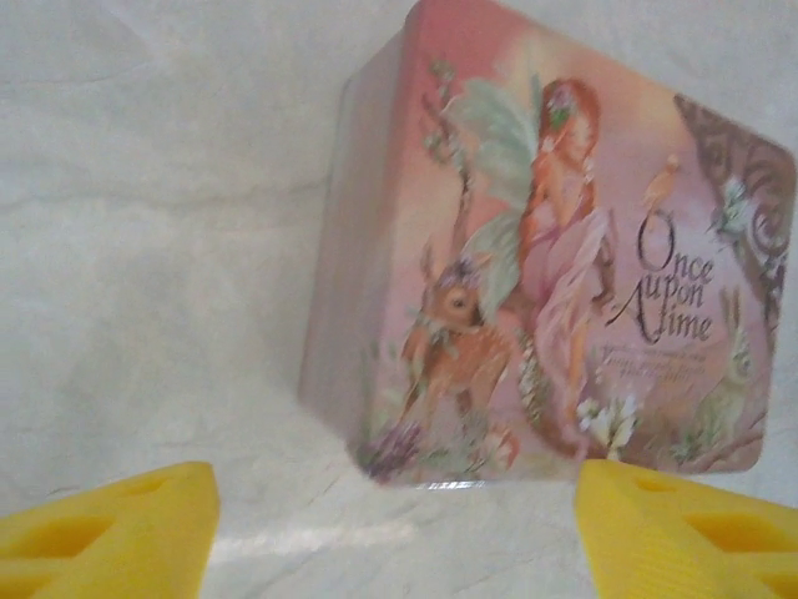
What is the position of the rabbit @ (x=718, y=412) relative to the gripper's fingertip point, as x, y, z in m with camera axes x right, y forward, z up?
0.168, 0.157, -0.022

